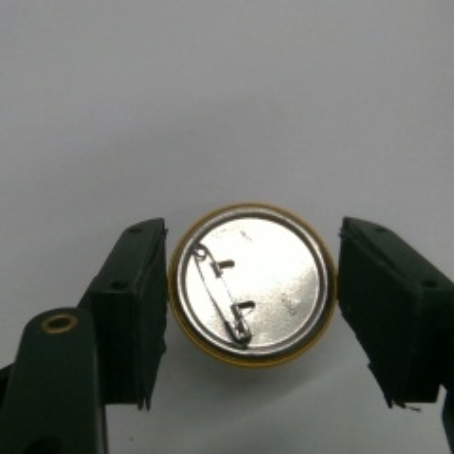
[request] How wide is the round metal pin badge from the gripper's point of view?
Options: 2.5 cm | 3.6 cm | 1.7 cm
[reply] 3.6 cm
